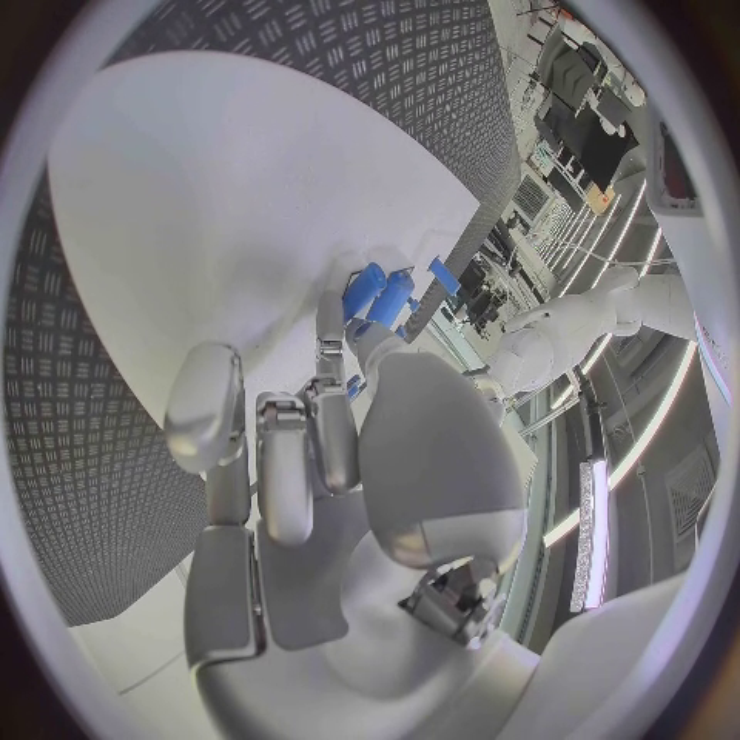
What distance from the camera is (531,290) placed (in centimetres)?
60.3

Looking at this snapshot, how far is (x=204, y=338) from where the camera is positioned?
0.240 feet
